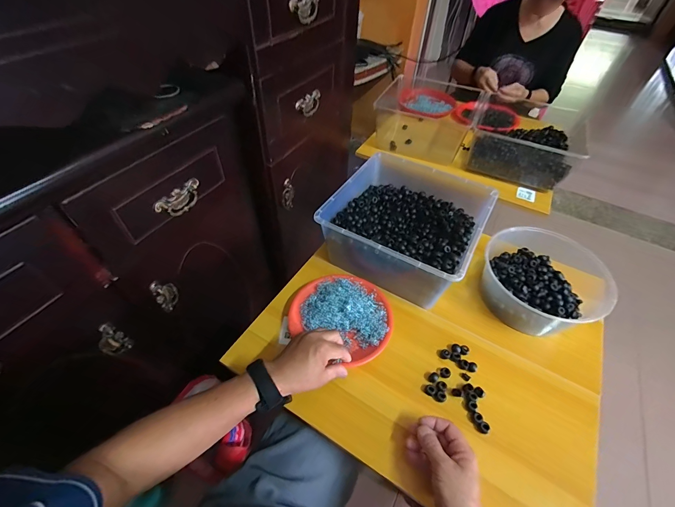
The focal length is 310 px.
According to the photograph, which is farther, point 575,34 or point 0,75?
point 575,34

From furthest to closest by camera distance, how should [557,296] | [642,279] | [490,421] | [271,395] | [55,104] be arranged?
1. [642,279]
2. [557,296]
3. [490,421]
4. [271,395]
5. [55,104]

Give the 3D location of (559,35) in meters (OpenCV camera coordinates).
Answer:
(0.805, -0.791, 1.144)

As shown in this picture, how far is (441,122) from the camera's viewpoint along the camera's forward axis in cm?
113.7

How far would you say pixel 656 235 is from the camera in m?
1.44

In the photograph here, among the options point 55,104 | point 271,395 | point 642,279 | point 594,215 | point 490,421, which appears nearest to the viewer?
point 55,104

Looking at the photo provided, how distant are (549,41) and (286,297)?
4.379 feet

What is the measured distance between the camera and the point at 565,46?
1.17m

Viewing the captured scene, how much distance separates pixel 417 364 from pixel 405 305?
0.12m

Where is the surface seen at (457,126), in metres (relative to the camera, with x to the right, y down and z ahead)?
(0.426, -0.450, 1.118)

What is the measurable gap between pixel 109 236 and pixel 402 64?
1443 mm

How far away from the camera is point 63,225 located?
1.394 ft

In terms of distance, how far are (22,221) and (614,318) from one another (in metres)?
1.68

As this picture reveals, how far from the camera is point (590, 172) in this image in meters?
2.07

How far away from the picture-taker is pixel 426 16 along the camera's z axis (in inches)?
56.49

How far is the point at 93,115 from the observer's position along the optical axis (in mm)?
382

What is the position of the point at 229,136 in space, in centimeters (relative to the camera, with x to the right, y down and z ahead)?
(-20.9, -22.7, 61.1)

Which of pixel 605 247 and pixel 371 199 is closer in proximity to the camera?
pixel 371 199

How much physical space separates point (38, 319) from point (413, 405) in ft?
1.88

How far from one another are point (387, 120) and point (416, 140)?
15.1 cm

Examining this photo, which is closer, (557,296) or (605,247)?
(557,296)

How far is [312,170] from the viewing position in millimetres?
824

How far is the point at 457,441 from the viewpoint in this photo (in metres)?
0.44
